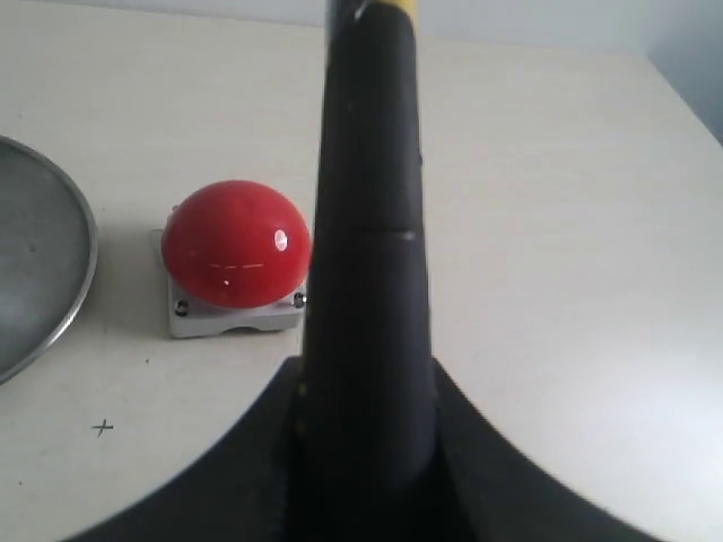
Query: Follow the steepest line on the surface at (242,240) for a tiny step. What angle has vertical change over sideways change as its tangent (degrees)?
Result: 28°
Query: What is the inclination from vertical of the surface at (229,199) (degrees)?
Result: 72°
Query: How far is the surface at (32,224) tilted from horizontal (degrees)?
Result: 19°
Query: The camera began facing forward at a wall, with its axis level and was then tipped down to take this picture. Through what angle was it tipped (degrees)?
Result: 52°
